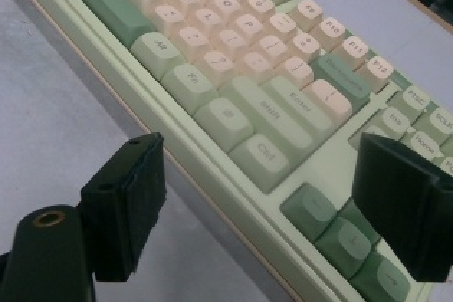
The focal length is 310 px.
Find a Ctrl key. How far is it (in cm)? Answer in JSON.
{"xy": [262, 158], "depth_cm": 12.9}
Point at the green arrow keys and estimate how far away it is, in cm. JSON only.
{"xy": [344, 243], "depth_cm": 11.8}
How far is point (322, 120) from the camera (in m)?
0.151
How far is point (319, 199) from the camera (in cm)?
12.7
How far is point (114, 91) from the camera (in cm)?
15.2
